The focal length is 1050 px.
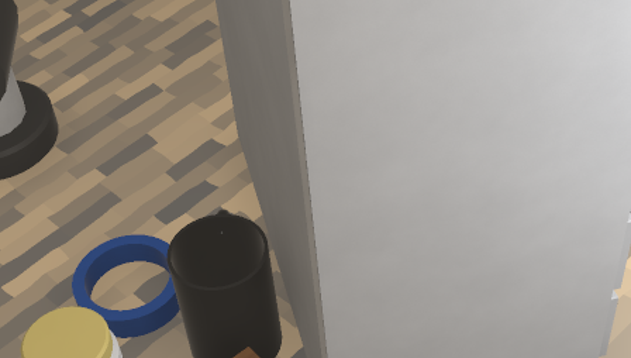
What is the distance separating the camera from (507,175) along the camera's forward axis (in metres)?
0.642

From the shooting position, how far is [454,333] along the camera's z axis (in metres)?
0.739

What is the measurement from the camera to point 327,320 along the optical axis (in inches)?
27.36

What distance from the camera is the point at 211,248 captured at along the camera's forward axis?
83.7 centimetres

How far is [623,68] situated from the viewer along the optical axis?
60.6cm

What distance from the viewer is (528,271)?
2.335 feet

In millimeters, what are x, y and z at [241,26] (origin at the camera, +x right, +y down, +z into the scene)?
(-53, -109, 752)

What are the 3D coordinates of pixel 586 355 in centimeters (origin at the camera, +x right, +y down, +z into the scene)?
(20.3, 13.3, 80.0)

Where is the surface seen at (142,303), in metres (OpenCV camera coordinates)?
(-0.150, 0.109, 0.901)

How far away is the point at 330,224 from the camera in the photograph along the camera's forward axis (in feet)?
2.076

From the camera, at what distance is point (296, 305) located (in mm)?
831

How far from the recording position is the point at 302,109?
56.6 centimetres
